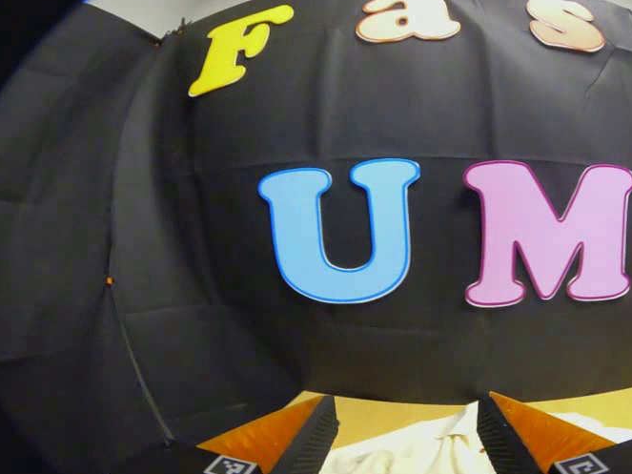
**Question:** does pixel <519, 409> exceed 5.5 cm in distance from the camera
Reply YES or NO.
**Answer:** YES.

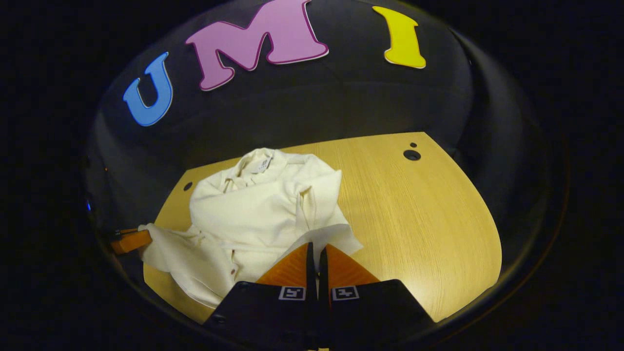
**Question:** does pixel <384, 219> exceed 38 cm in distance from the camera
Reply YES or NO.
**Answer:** NO.

